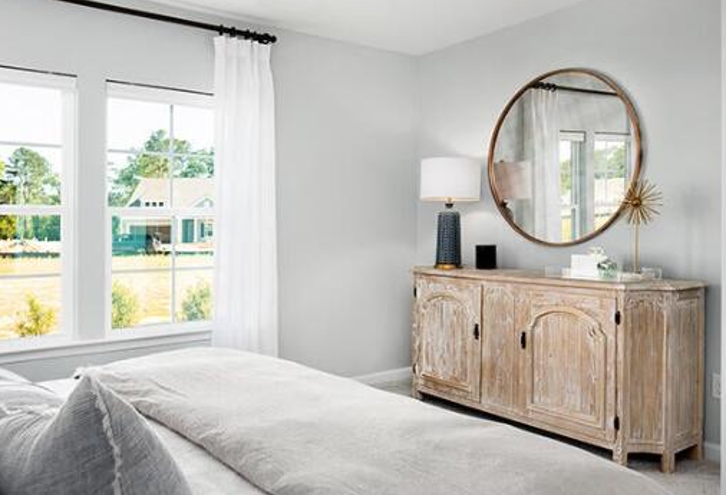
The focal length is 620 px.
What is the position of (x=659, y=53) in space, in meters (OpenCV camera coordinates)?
(1.48, -0.97, 3.06)

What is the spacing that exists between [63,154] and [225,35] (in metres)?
1.12

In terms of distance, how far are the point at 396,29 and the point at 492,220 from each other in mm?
1369

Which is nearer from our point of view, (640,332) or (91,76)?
(640,332)

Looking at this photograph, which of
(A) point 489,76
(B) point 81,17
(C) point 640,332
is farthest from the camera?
(A) point 489,76

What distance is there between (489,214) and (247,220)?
1550mm

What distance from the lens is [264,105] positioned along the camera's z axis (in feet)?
12.3

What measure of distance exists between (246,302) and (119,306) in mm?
682

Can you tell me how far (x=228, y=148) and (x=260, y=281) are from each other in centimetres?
80

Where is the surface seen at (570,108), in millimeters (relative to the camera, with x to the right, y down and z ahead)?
(1167, -783, 3467)

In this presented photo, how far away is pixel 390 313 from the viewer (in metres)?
4.55

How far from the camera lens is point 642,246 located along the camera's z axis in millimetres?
3151

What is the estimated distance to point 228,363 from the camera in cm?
215

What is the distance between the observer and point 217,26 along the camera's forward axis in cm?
362

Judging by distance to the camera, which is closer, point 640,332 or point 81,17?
point 640,332

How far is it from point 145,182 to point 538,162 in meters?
2.27

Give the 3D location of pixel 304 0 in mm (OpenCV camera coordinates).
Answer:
(-320, -1362, 3441)

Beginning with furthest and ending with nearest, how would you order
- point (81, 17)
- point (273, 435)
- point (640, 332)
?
point (81, 17), point (640, 332), point (273, 435)

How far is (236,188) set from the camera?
11.9 ft

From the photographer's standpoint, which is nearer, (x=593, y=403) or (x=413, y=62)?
(x=593, y=403)

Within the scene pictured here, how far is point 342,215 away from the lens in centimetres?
427

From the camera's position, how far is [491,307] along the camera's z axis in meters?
3.40

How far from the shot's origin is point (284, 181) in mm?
3994
